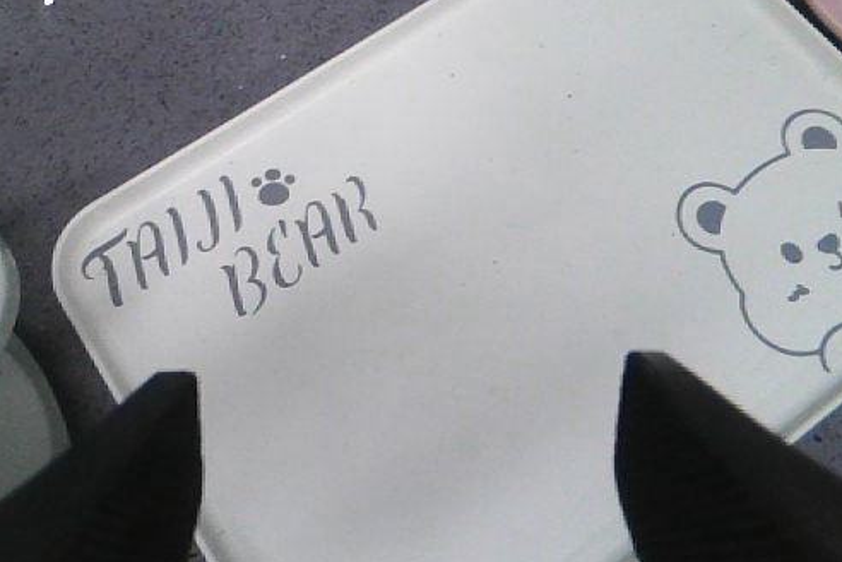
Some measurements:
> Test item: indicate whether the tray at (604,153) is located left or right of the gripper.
The tray at (604,153)? right.
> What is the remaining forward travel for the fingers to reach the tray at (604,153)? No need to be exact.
Around 29 centimetres to go.
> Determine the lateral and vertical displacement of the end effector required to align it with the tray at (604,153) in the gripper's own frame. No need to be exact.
Move 10 centimetres to the right and 6 centimetres down.
